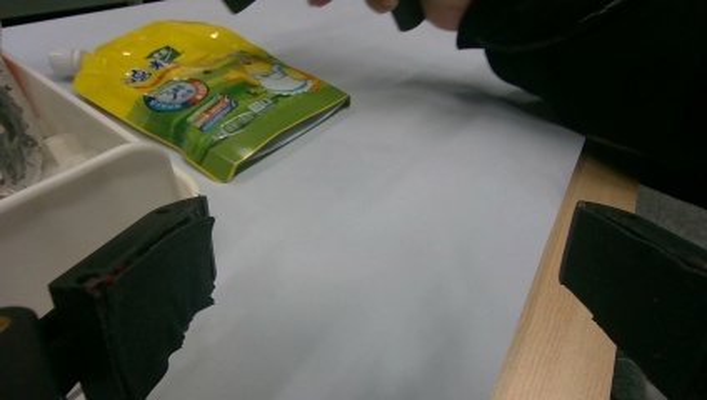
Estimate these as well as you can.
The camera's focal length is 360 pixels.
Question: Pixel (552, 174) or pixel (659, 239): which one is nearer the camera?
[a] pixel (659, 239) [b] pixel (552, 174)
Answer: a

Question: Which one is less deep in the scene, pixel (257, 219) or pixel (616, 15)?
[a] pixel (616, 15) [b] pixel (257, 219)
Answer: b

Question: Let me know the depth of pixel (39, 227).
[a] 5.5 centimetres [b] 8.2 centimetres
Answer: b

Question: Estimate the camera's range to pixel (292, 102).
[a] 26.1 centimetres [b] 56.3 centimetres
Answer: a

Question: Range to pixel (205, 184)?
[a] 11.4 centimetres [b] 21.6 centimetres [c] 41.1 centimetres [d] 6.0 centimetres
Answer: b

